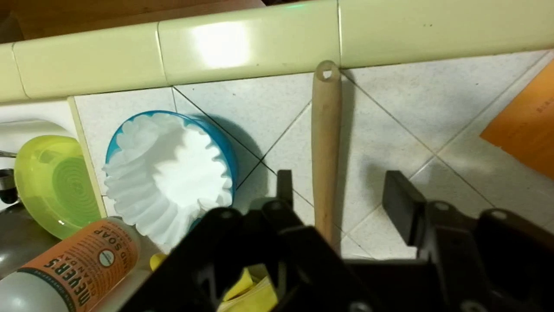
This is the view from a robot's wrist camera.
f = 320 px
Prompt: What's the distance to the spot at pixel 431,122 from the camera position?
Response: I'd say 0.261 m.

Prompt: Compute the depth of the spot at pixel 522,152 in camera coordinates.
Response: The spot at pixel 522,152 sits about 0.253 m away.

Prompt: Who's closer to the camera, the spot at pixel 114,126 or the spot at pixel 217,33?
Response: Going with the spot at pixel 217,33.

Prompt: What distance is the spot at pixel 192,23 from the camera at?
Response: 0.269 m, roughly.

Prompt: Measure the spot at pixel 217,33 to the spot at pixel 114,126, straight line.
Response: I'd say 0.145 m.

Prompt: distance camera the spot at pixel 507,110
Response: 0.247 m, roughly.

